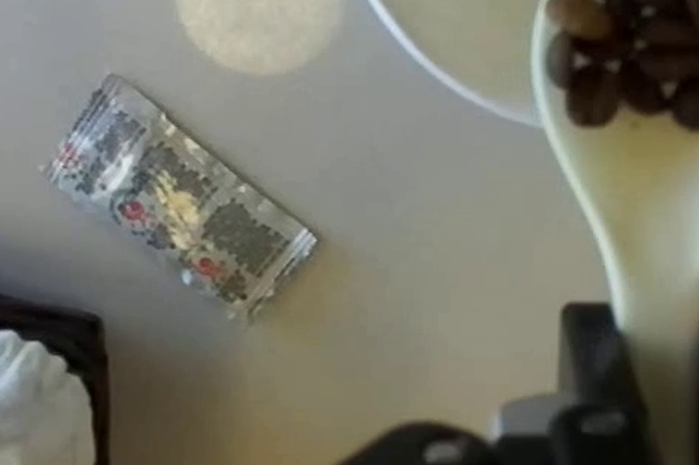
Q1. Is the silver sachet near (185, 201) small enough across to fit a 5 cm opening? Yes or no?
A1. Yes.

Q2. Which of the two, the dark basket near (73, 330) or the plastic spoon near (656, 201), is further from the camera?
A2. The dark basket.

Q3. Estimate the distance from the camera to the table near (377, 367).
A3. 32.8 cm.

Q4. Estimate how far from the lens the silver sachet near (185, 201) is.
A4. 31.2 cm.

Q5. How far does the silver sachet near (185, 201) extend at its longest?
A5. 7.6 cm.

